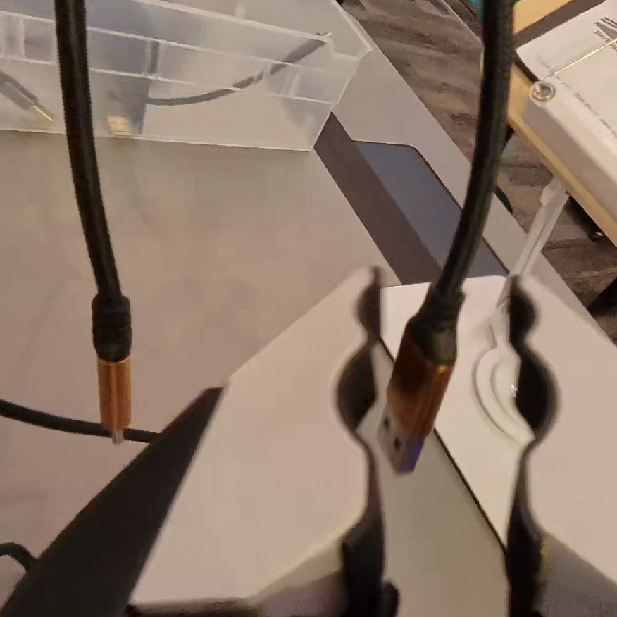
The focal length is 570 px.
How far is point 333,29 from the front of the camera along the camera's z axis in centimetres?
45.6

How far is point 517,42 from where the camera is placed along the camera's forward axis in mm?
308

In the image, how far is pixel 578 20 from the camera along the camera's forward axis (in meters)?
0.298

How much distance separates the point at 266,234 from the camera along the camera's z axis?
1.350 ft

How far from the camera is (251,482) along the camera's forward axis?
8.0 cm

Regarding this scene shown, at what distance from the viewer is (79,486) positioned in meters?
0.270

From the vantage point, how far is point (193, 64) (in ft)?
1.300
